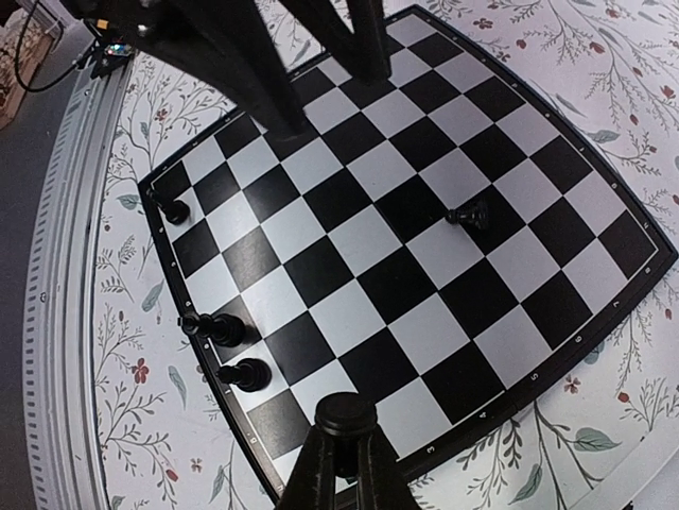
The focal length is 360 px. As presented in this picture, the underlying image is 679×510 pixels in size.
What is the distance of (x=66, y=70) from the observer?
0.429 meters

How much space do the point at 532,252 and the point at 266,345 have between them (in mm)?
156

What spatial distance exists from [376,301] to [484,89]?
15.9 cm

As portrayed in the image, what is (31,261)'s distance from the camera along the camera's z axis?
30.2 cm

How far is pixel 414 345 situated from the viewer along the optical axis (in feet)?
0.589

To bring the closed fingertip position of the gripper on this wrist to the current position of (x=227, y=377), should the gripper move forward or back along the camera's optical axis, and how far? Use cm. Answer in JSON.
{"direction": "forward", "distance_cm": 7.2}

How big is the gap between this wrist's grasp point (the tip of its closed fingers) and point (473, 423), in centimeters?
10.0

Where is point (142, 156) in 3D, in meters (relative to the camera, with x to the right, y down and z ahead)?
(-0.185, -0.090, 0.296)

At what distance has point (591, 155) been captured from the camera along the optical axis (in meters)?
0.185

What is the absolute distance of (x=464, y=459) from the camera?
16.9 cm

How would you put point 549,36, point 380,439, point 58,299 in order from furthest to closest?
point 58,299, point 549,36, point 380,439

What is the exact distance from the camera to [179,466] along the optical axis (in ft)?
0.664

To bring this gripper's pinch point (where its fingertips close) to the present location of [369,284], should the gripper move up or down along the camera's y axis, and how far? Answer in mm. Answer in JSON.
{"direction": "up", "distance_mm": 35}

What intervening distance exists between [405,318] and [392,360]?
0.076ft

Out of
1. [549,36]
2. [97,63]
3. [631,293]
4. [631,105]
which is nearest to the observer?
[631,293]

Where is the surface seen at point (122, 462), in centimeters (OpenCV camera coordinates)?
(-16.8, 16.2, 21.2)

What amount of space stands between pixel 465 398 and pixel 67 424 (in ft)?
1.057

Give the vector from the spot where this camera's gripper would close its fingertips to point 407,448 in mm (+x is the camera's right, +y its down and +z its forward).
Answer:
(33, 48, 71)

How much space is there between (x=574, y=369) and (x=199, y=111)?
1.140ft

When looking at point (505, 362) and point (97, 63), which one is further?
point (97, 63)

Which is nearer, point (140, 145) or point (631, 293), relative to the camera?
point (631, 293)

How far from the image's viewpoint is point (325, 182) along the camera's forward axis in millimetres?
220

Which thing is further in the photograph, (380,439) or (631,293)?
(631,293)

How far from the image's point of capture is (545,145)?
0.636 feet

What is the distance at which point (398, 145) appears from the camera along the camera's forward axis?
216 mm

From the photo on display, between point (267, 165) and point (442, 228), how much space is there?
121mm

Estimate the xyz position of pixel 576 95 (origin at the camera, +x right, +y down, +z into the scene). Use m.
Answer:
(0.178, -0.119, 0.216)
